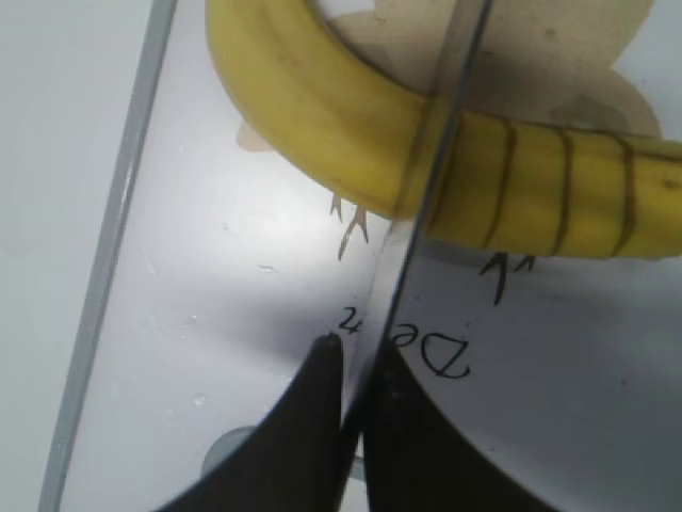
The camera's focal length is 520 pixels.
### Quick one: depth of the point at x=431, y=214? Use mm. A rough figure will do. Don't use digits.
one hundred forty-five millimetres

### Please estimate how far the banana located at x=321, y=107 lies from the point at x=190, y=38. Use mm. A rough figure will do. Don't use digits.
sixty-one millimetres

### Depth check: is the point at x=188, y=77 in front of the point at x=399, y=153 from the camera's point of view?
no

